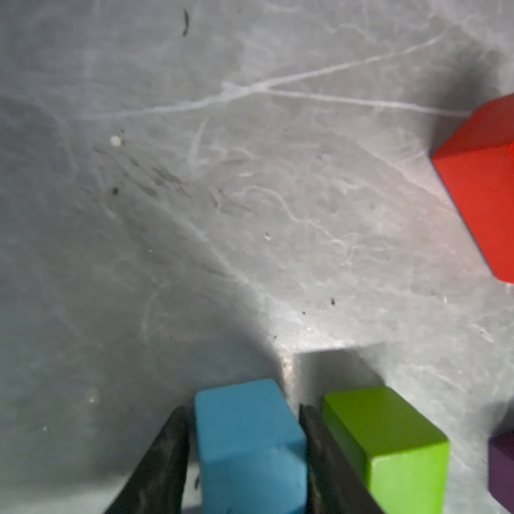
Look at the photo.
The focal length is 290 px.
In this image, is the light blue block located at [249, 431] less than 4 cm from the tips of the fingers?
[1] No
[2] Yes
2
